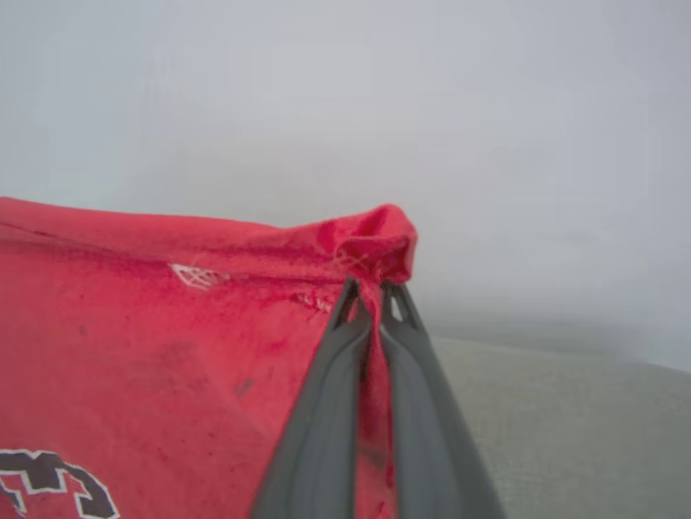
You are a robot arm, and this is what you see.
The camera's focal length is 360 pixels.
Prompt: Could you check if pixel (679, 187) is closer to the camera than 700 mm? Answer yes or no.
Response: yes

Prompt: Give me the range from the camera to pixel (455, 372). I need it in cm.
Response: 38.4 cm

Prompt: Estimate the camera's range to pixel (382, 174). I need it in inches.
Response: 17.5 in

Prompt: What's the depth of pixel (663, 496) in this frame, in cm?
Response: 27.0 cm

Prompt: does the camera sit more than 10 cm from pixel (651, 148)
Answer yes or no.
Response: yes

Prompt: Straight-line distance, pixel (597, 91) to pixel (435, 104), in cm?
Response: 16.2 cm

